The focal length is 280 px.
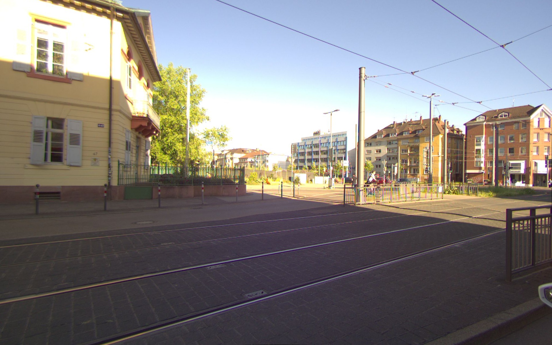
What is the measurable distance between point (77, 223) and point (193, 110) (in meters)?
46.4

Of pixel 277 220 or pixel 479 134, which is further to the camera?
pixel 479 134

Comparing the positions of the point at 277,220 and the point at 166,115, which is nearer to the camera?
the point at 277,220

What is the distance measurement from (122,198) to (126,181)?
854mm

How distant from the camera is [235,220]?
8.27 m

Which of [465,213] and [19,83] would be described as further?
[19,83]

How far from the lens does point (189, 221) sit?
7.87 m

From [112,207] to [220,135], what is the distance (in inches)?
2001

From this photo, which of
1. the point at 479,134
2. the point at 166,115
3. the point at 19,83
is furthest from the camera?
the point at 479,134

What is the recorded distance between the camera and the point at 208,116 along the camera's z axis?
61.6m

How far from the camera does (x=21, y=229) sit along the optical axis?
7063mm

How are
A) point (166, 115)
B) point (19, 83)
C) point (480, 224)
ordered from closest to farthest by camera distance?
point (480, 224) < point (19, 83) < point (166, 115)

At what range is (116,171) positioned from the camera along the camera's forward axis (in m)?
14.0

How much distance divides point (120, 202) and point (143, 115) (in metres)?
5.98

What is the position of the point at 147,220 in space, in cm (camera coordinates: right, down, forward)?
(-391, 131, 844)

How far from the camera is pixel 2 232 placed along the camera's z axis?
21.7ft

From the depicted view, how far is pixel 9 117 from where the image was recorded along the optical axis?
38.8 ft

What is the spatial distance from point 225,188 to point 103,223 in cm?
982

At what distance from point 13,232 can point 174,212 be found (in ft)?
14.2

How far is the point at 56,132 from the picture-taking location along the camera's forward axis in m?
15.9

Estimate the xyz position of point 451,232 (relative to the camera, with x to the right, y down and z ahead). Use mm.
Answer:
(4241, 1369, 6931)

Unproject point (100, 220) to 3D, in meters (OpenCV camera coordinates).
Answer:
(-5.17, 1.30, 8.24)

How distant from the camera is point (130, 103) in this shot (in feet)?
54.6
